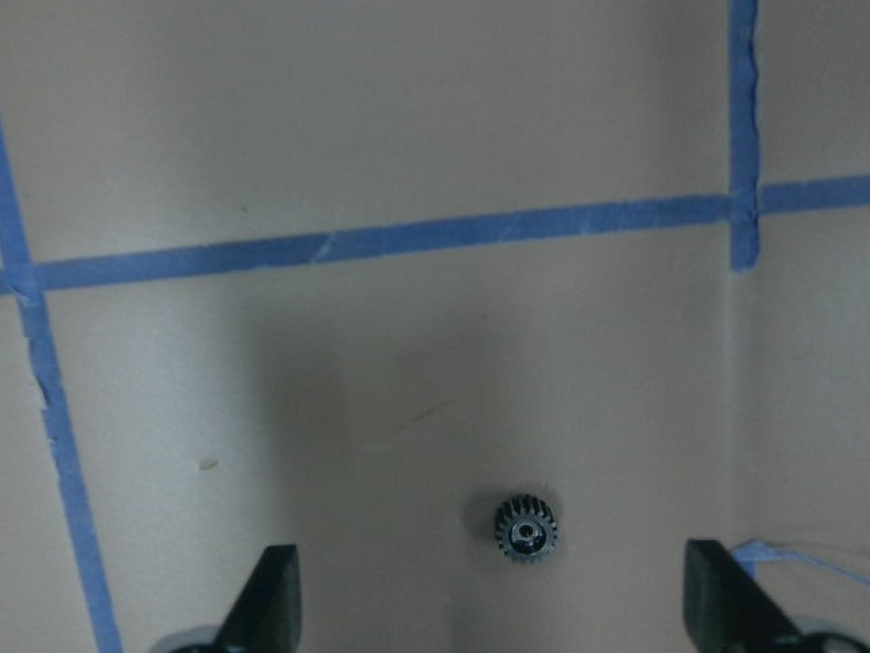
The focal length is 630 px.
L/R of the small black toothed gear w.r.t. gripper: Right.
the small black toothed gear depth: 0.228 meters.
